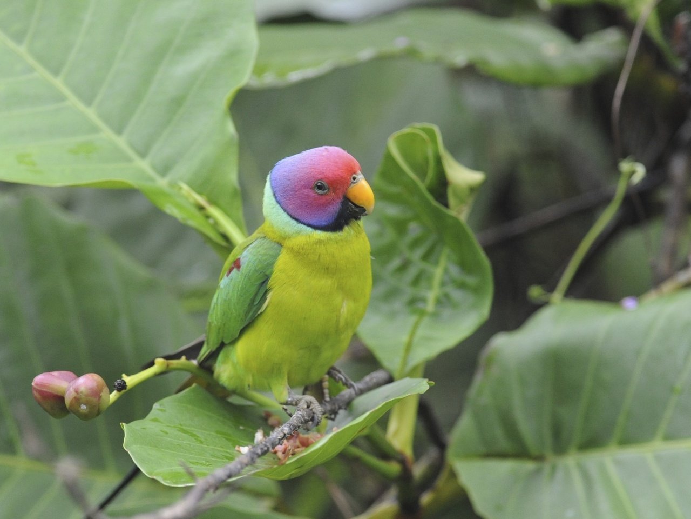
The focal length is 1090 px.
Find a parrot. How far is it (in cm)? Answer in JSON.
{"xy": [294, 279], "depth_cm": 44.3}
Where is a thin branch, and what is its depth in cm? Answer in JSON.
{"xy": [559, 212], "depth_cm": 68.4}
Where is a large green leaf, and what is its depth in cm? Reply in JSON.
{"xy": [437, 44], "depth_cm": 60.6}
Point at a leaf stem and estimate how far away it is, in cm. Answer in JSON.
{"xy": [597, 226], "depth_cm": 55.7}
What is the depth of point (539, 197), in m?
0.820
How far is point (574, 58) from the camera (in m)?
0.636
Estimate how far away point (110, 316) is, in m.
0.535
